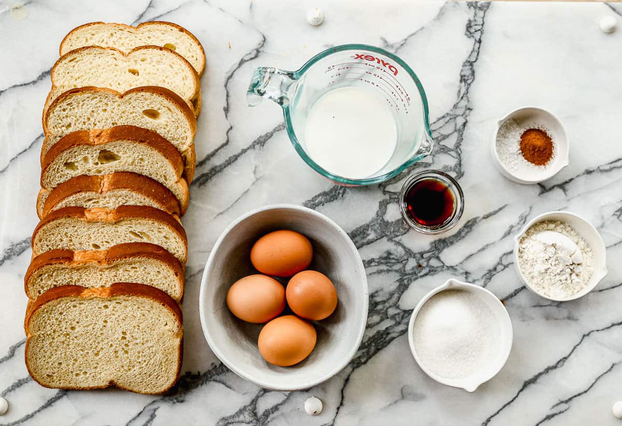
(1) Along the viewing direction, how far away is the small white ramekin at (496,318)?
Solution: 64.1 centimetres
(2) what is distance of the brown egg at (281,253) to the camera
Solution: 59.2 centimetres
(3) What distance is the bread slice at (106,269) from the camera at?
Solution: 61.2 centimetres
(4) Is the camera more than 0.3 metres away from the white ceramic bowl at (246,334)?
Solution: yes
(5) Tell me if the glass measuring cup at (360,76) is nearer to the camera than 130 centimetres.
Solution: yes
